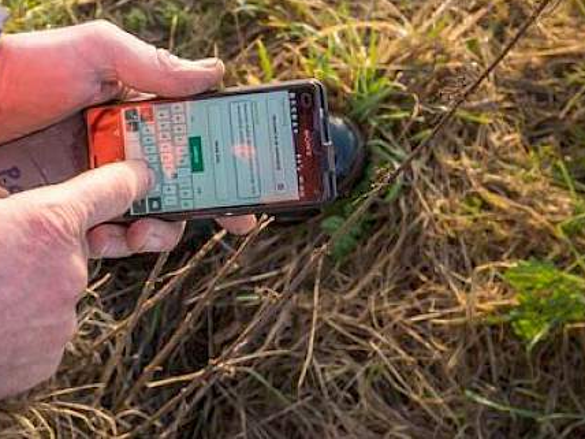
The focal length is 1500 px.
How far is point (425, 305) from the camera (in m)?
0.928
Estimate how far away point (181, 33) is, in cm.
104.7
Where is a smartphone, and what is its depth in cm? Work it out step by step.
Location: (223, 149)
Endpoints: (89, 147), (332, 152)
Span in the image = √((332 - 89)² + (152 - 147)²) = 243 px
Physical span ≈ 14.0 cm
Depth = focal length × physical span / span in the image = 1500 × 14.0 / 243 = 86.4 cm
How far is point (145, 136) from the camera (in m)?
0.867
